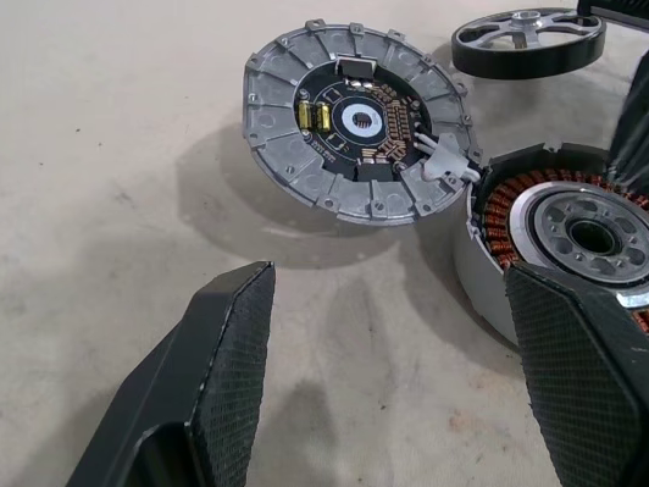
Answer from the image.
* **depth to the rotor at (x=527, y=40):** 23 cm
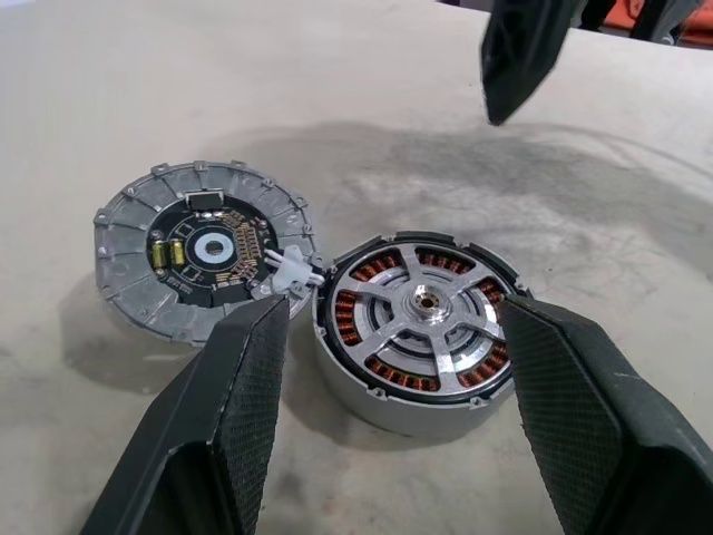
* **depth to the spoked rotor at (x=423, y=299):** 17 cm
